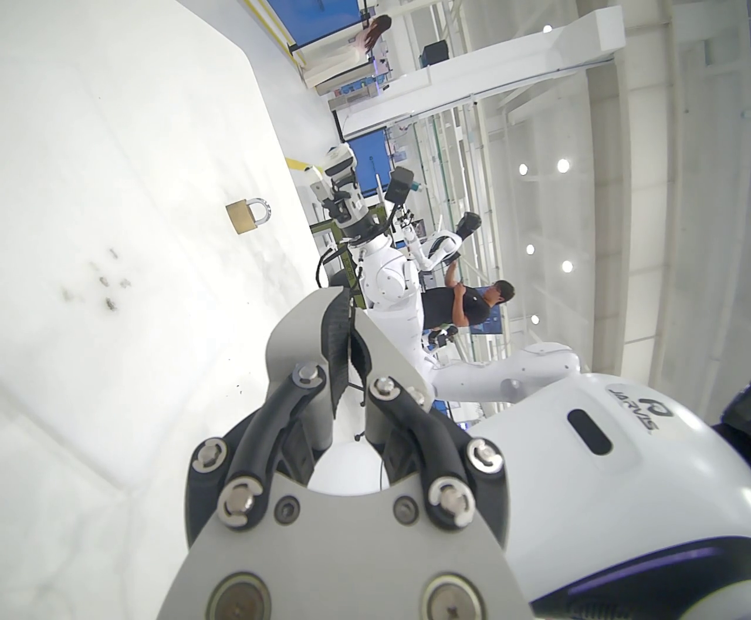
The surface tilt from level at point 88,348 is 0°.
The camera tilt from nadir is 83°.
